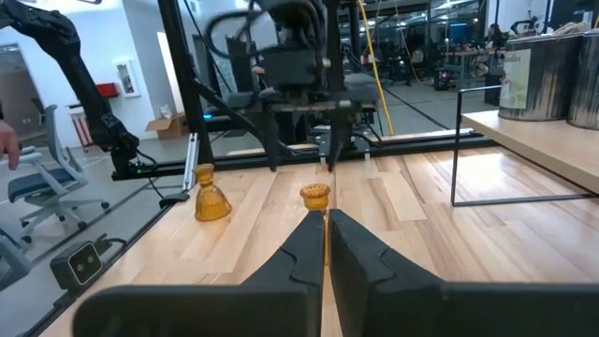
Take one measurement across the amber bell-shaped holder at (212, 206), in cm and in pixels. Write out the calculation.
Physical size: about 9.9 cm
Edge pixels: (212, 164), (213, 219)
Apparent size = sqrt((213 - 212)^2 + (219 - 164)^2) = 55 px
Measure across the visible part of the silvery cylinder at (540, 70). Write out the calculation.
Physical size: about 8.9 cm
Edge pixels: (535, 120), (544, 37)
Apparent size = sqrt((544 - 535)^2 + (120 - 37)^2) = 83 px
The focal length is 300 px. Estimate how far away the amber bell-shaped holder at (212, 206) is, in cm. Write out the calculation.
Depth = focal length * physical size / apparent size = 300 * 9.9 / 55 = 54.0 cm
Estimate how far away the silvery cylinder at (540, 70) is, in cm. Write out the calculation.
Depth = focal length * physical size / apparent size = 300 * 8.9 / 83 = 32.2 cm
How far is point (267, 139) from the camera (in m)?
0.379
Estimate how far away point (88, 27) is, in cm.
463.7
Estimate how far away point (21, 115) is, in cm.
423.7
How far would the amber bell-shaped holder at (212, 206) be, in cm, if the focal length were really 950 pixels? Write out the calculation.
Depth = focal length * physical size / apparent size = 950 * 9.9 / 55 = 171.0 cm
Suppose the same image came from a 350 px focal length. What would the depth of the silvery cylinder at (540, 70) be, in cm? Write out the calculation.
Depth = focal length * physical size / apparent size = 350 * 8.9 / 83 = 37.5 cm
